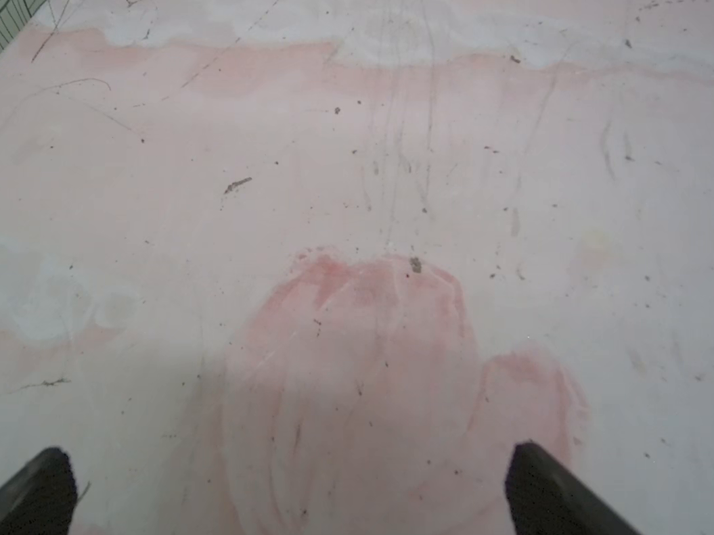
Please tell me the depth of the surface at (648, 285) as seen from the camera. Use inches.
7.0 inches

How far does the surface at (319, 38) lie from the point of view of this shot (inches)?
9.6 inches

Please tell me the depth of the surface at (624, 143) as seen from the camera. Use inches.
8.3 inches

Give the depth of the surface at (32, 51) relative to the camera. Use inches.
9.3 inches

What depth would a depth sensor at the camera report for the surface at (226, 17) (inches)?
9.9 inches

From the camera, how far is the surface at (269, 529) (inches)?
5.4 inches

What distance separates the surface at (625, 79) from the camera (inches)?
9.1 inches

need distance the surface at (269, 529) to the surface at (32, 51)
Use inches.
10.7 inches

